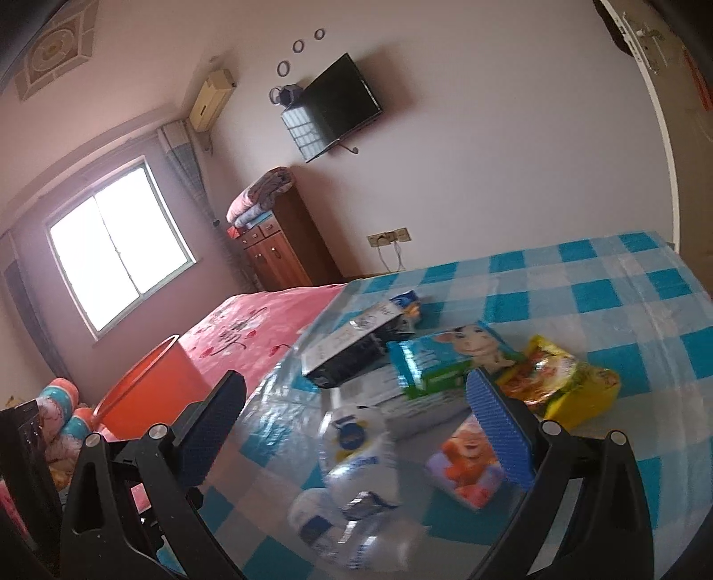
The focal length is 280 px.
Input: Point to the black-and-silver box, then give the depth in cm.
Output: [351, 352], 29.6 cm
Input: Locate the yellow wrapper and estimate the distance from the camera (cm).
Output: [561, 379], 14.3 cm
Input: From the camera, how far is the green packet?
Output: around 20.8 cm
